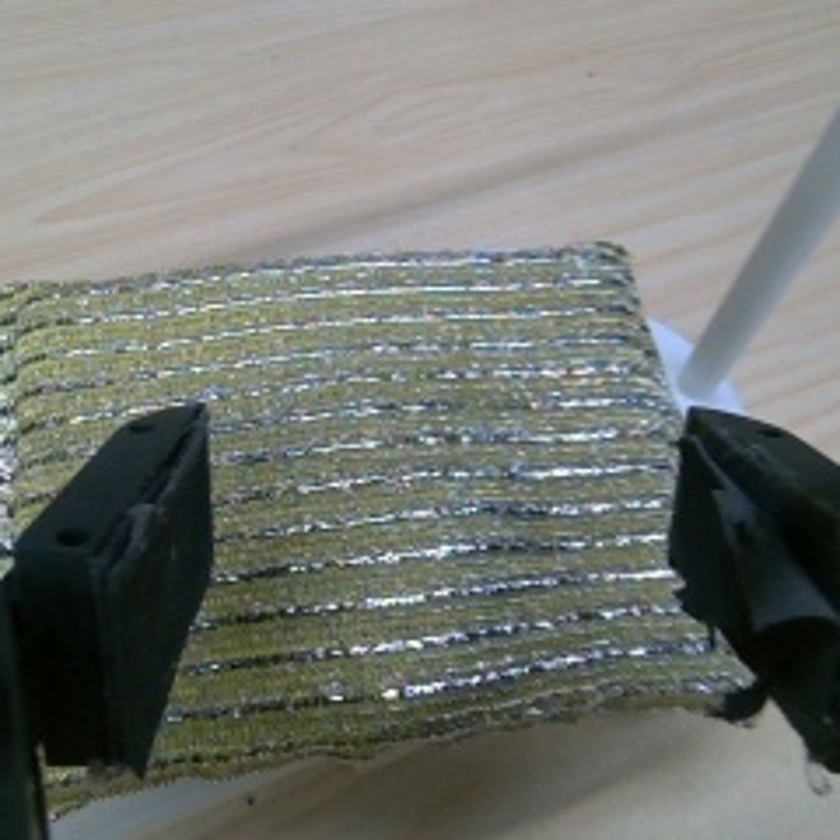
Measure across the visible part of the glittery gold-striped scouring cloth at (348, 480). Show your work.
Physical span ≈ 8.3 cm
Edge pixels: (330, 261), (372, 749)
Span in the image = √((372 - 330)² + (749 - 261)²) = 490 px
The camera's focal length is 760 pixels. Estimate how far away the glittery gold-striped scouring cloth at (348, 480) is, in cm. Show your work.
Distance = focal length · physical span / span in the image = 760 · 8.3 / 490 = 12.9 cm
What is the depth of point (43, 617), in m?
0.067
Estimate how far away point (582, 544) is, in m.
0.122
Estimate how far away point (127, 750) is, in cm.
6.9
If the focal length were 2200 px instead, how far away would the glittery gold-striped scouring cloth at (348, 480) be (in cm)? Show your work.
Distance = focal length · physical span / span in the image = 2200 · 8.3 / 490 = 37.3 cm
